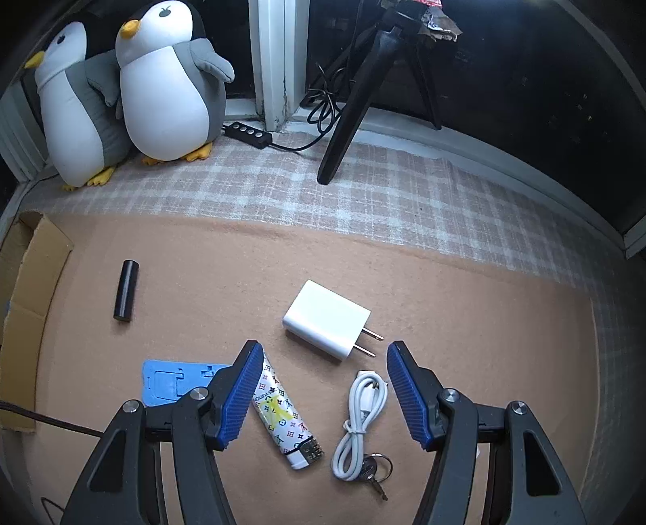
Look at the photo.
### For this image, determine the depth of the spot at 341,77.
18.3cm

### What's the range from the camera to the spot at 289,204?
21.9cm

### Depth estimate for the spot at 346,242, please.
20.3cm

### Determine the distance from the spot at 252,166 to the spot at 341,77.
13.2cm

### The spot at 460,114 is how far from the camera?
24.9cm

